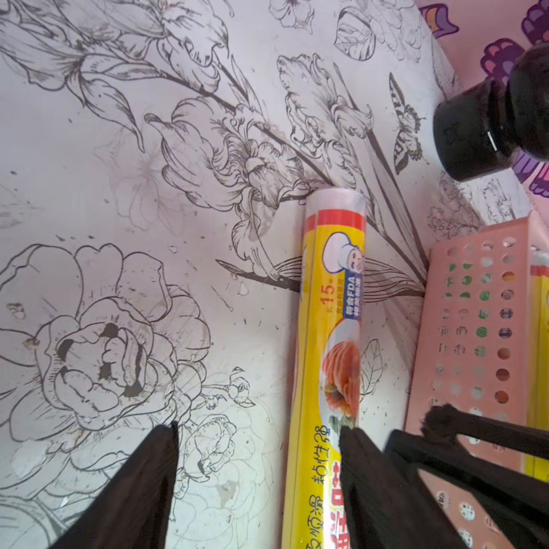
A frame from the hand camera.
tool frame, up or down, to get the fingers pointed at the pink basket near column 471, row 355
Move down.
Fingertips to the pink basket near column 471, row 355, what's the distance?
220 millimetres from the fingertips.
